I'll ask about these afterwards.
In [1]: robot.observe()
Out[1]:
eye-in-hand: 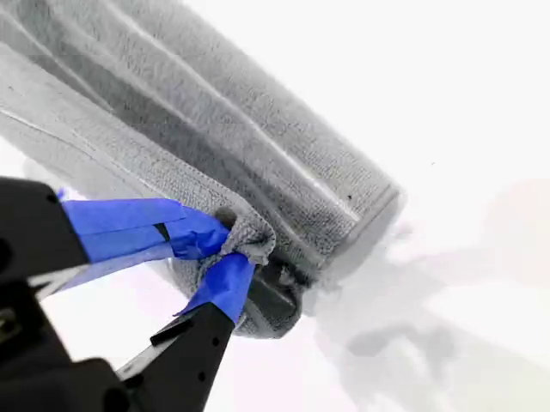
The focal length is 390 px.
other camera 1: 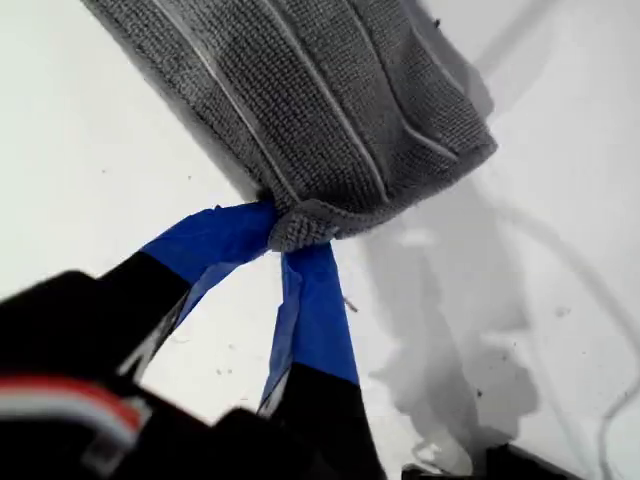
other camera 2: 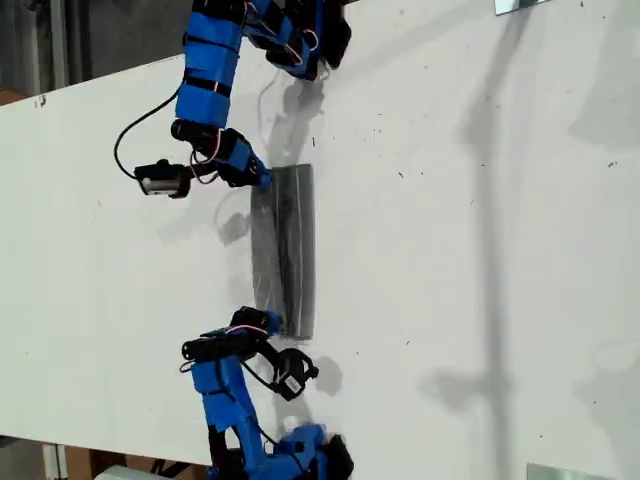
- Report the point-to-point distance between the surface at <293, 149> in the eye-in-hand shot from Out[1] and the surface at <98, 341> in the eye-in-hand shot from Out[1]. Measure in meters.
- 0.245 m.
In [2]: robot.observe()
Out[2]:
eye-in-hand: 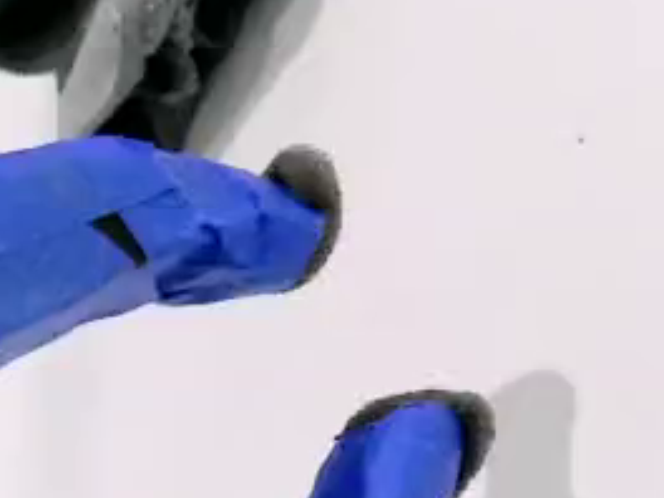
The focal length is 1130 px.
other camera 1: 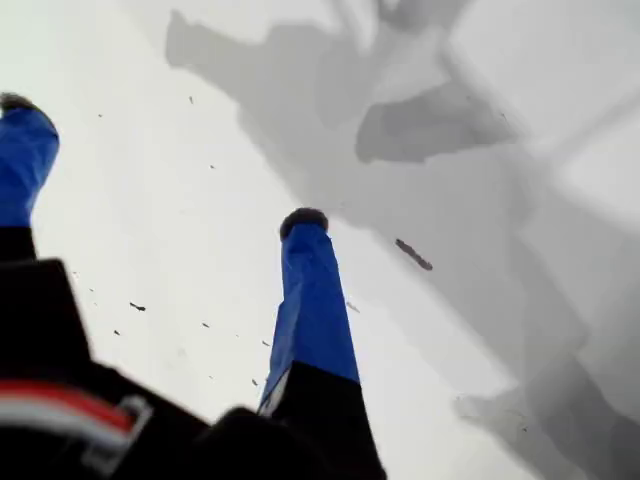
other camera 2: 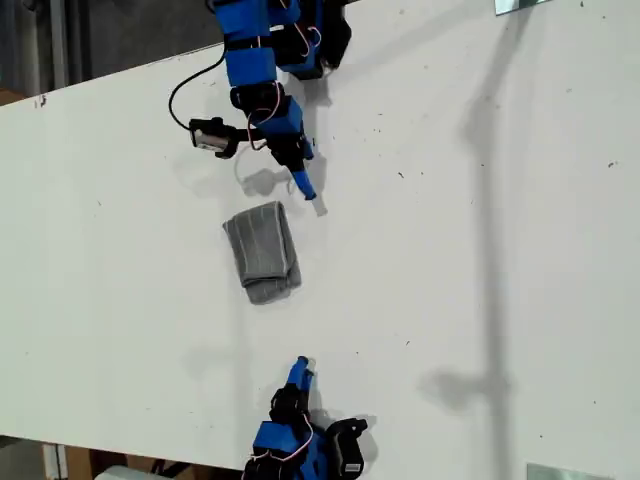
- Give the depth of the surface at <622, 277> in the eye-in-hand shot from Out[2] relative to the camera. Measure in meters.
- 0.146 m.
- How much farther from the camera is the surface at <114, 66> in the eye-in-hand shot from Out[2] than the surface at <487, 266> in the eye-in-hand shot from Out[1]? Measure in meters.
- 0.059 m.
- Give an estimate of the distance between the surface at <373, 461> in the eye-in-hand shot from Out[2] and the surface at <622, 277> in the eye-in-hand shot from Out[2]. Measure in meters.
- 0.047 m.
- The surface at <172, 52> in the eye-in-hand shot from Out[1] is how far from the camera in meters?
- 0.183 m.
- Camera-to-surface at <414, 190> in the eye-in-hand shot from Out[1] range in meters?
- 0.175 m.
